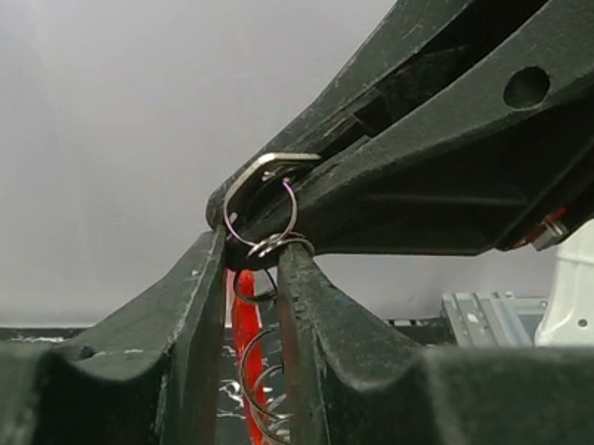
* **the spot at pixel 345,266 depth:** 825 mm
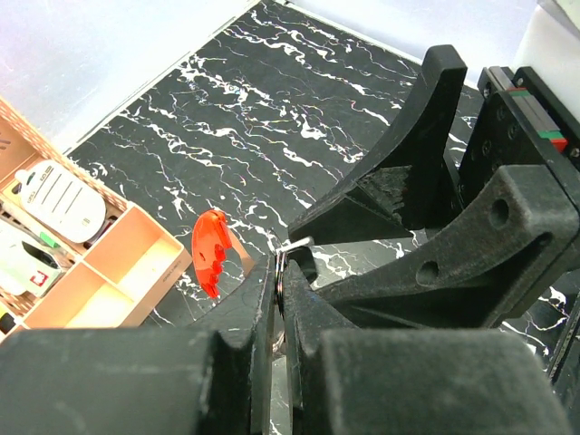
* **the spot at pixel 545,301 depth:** 423 mm
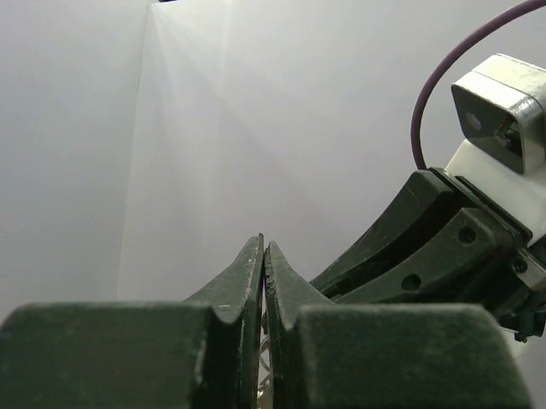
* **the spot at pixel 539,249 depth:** 146 mm
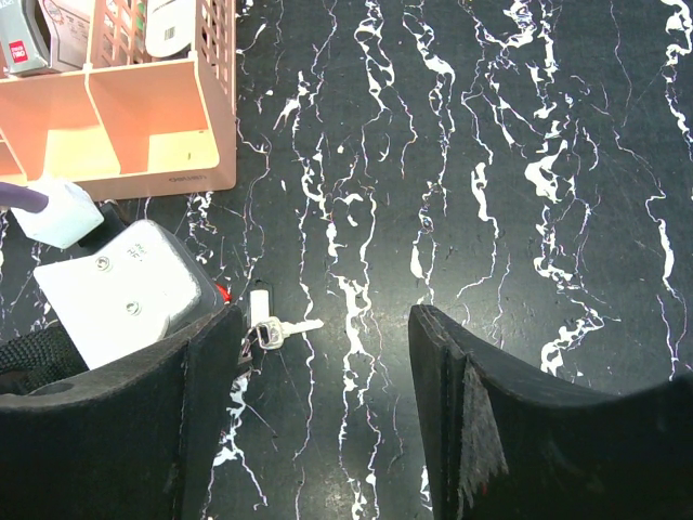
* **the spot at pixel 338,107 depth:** 386 mm
